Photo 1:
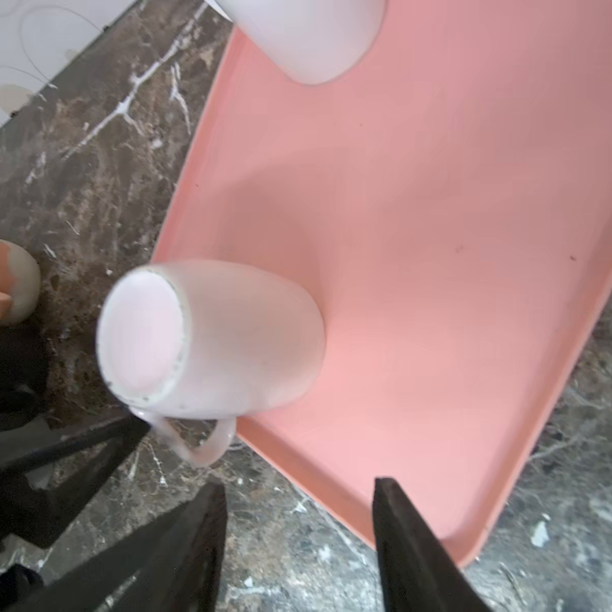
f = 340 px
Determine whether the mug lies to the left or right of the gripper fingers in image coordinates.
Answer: Left.
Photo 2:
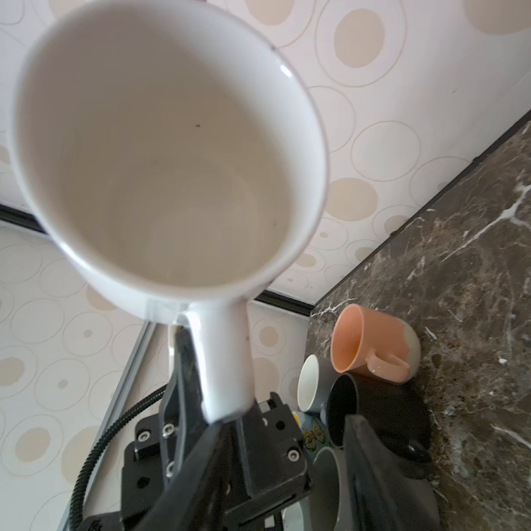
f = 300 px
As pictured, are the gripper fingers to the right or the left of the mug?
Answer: Left.
